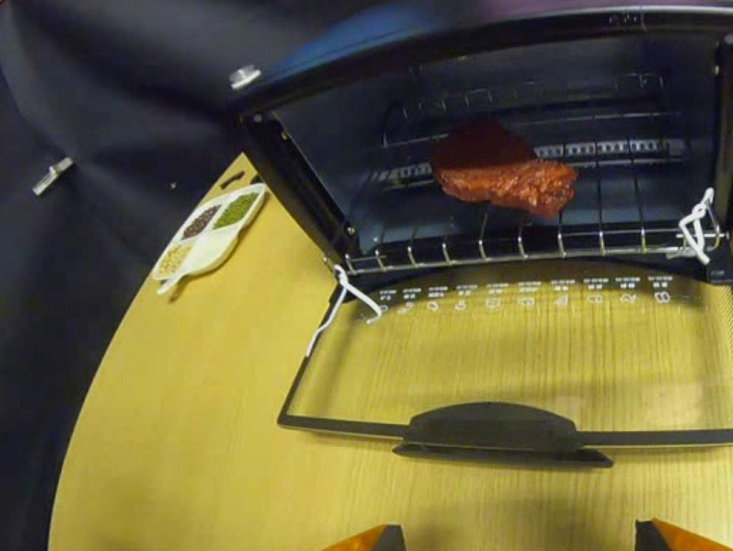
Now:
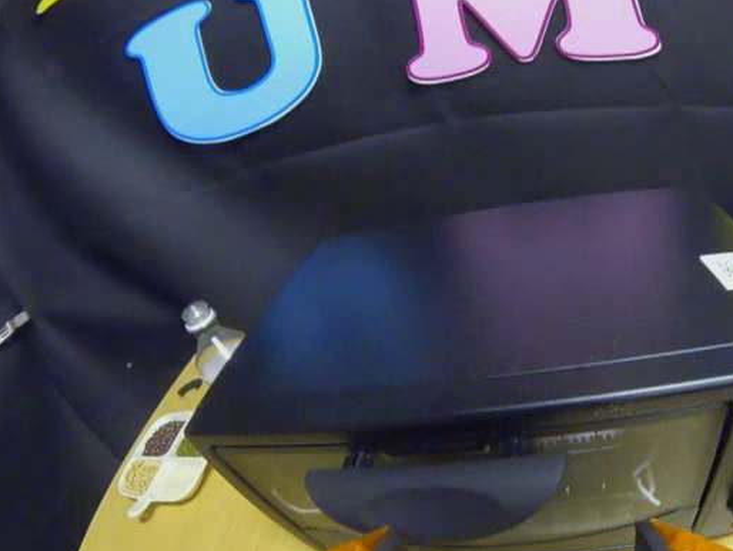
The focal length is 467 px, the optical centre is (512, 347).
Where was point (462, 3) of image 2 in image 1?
out of view
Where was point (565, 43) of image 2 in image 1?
out of view
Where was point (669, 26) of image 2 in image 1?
out of view
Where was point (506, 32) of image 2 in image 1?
out of view
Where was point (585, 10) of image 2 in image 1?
out of view
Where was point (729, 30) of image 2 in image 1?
out of view
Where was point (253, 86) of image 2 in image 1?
out of view
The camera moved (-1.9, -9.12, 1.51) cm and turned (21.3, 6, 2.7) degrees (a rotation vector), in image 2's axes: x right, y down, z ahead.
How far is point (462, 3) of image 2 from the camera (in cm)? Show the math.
Same point in image 1: out of view, so can't triangulate
Depth by eye ≈ 47.0 cm
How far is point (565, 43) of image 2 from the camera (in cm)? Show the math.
Same point in image 1: out of view, so can't triangulate
Depth by eye ≈ 52.1 cm
